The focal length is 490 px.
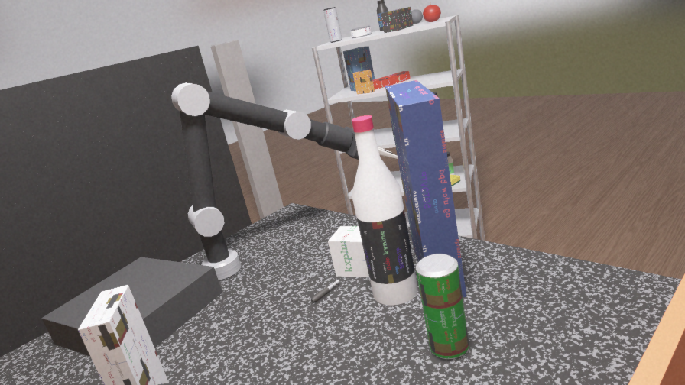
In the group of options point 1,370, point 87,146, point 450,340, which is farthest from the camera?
point 87,146

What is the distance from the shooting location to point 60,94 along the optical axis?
3.739 ft

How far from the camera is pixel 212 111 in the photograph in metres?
0.924

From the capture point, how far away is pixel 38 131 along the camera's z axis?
1116 millimetres

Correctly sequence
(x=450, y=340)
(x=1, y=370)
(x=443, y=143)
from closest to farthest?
1. (x=450, y=340)
2. (x=443, y=143)
3. (x=1, y=370)

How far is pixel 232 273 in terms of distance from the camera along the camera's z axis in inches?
38.94

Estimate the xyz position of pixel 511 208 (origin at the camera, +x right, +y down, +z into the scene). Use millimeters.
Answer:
(957, 93, 2762)

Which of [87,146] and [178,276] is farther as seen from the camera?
[87,146]

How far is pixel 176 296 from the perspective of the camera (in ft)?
2.773

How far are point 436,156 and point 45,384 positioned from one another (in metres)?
0.710

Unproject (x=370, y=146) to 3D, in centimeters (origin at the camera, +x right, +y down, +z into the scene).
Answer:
(4.1, -6.8, 71.5)

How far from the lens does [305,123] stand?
1023mm

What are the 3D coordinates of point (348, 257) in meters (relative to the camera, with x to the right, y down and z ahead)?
(0.010, 0.118, 0.878)

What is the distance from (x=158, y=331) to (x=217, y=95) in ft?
1.444

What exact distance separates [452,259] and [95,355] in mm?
448

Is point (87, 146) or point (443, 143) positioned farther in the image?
point (87, 146)

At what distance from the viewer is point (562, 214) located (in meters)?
2.579

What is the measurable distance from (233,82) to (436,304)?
2444 millimetres

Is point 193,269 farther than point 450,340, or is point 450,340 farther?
point 193,269

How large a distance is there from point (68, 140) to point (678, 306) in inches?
48.11

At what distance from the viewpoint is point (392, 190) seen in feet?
2.384

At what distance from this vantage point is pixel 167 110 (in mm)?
1324

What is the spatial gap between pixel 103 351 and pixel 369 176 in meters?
0.413
